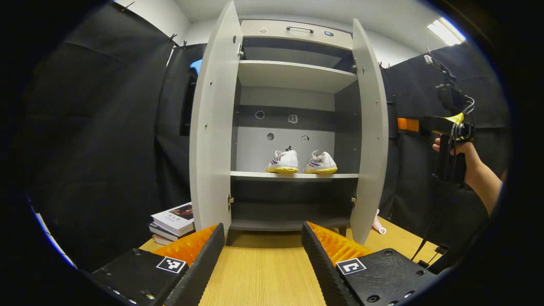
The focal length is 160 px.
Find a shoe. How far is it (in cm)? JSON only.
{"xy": [283, 164], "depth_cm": 46.8}
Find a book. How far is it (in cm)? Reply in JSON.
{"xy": [174, 220], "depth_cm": 50.8}
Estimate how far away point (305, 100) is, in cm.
72.2
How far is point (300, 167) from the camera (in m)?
0.760
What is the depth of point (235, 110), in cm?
58.6
